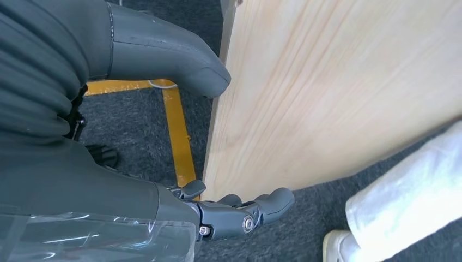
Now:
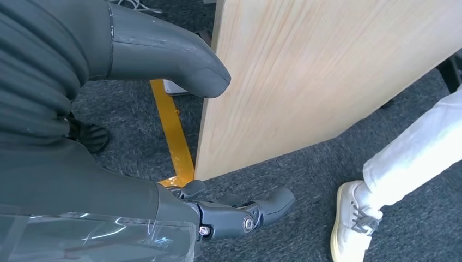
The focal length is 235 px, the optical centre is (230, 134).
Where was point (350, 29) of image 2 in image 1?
[368, 87]
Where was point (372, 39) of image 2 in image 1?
[394, 95]
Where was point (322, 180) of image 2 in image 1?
[334, 222]
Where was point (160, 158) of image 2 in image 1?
[166, 184]
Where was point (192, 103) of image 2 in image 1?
[204, 130]
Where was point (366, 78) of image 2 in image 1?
[386, 128]
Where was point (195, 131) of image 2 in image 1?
[204, 159]
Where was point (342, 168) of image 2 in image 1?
hidden
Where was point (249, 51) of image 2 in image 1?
[254, 109]
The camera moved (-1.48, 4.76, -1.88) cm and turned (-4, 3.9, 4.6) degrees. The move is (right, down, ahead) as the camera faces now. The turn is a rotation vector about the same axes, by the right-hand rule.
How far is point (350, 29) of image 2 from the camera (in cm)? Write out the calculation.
Same point in image 1: (368, 87)
Lens distortion: small
With the camera's turn undone = (368, 87) rotated by (4, -3.9, -4.6) degrees = (345, 62)
Parallax in y = 62 - 29 = 33 px
Pixels from centre = 62 - 134 = -72 px
Depth = (focal length · move down - pixels from centre · move ahead) / parallax = (235 · 4.76 - (-72) · (-1.88)) / 33 = (1118.6 - 135.36) / 33 = 983.24 / 33 = 29.8 cm
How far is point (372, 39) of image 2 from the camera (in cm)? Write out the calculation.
Same point in image 1: (394, 95)
Lens distortion: small
With the camera's turn undone = (394, 95) rotated by (4, -3.9, -4.6) degrees = (369, 68)
Parallax in y = 68 - 39 = 29 px
Pixels from centre = 68 - 134 = -66 px
Depth = (focal length · move down - pixels from centre · move ahead) / parallax = (235 · 4.76 - (-66) · (-1.88)) / 29 = (1118.6 - 124.08) / 29 = 994.52 / 29 = 34.3 cm
